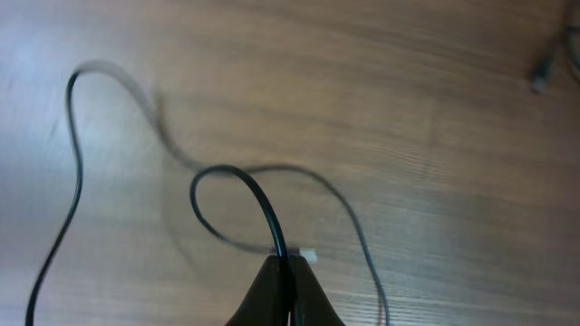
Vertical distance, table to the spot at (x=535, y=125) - 0.0cm
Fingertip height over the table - 20.3cm
